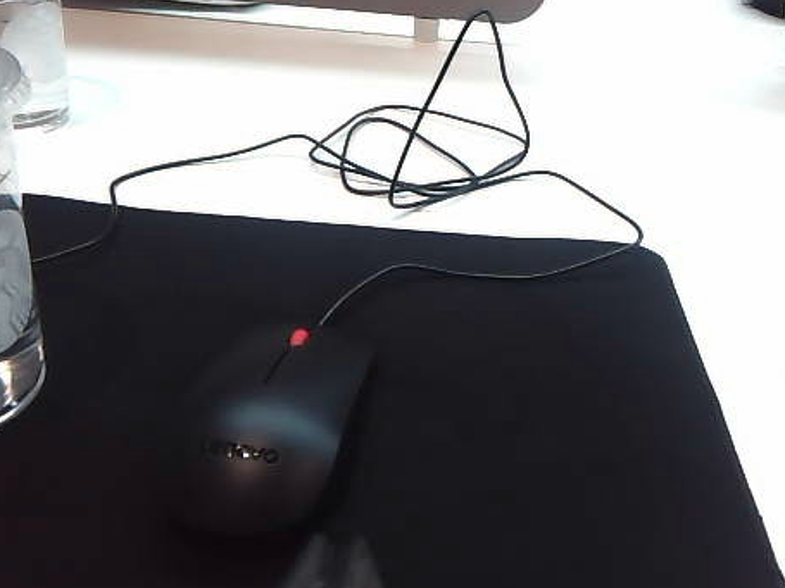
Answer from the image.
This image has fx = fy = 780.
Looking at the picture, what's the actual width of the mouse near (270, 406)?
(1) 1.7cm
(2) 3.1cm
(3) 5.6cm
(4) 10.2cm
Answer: 3
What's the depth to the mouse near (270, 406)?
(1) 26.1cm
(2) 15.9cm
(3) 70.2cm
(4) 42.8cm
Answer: 1
